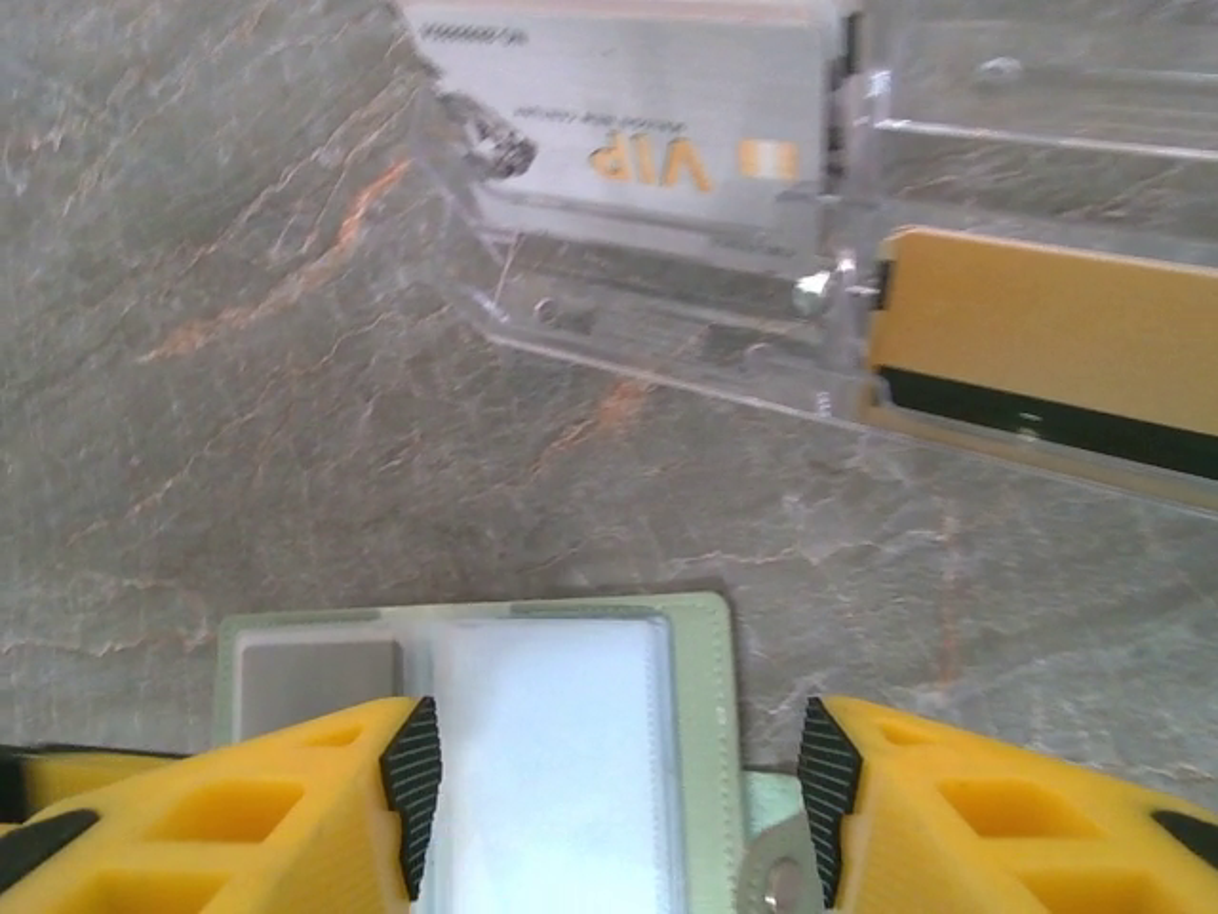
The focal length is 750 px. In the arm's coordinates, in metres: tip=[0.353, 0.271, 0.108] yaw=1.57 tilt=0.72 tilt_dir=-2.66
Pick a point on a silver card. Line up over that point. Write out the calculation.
Silver card: at (648, 134)
Spot straight below the gripper: (762, 658)
Error right in the image ≈ -0.009 m
Error up in the image ≈ 0.108 m
Image right, in the arm's axes = (cos(yaw), sin(yaw)) = (cos(1.57), sin(1.57)) = (0.001, 1.000)
Image up, in the arm's axes = (-sin(yaw), cos(yaw)) = (-1.000, 0.001)
Move = error right × image right + error up × image up = -0.009 × (0.001, 1.000) + 0.108 × (-1.000, 0.001) = (-0.108, -0.009) m
Target = tip + move = (0.353, 0.271) + (-0.108, -0.009) = (0.245, 0.262) m
Distance to move = √((-0.108)² + (-0.009)²) = 0.108 m
Lined up already (within 0.02 m)? 0.108 ≥ 0.02, so no
